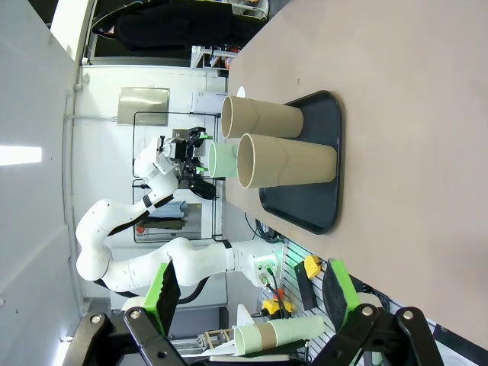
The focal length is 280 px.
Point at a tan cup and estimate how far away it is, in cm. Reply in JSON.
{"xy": [270, 162], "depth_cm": 39.8}
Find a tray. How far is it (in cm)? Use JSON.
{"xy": [307, 206], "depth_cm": 54.9}
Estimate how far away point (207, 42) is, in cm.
221.8
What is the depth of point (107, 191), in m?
3.81
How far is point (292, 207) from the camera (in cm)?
61.3
